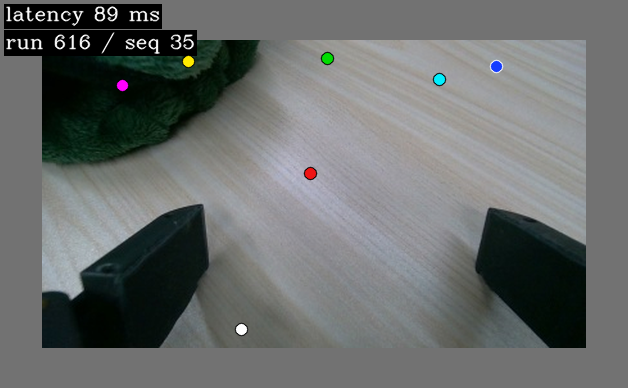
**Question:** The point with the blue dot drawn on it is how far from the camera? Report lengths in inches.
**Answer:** 5.6

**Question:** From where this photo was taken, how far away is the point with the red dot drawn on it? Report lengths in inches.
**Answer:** 4.5

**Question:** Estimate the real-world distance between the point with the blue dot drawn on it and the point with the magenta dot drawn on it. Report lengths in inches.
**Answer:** 6.8

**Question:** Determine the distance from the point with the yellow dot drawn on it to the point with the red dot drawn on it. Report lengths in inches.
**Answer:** 2.3

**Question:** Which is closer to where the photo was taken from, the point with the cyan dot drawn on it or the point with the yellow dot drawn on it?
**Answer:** point with the yellow dot drawn on it

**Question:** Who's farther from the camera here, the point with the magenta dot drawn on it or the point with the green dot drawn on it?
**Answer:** point with the green dot drawn on it

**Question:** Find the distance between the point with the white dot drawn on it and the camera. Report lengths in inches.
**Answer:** 3.5

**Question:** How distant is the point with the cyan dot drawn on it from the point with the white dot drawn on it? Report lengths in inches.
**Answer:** 5.6

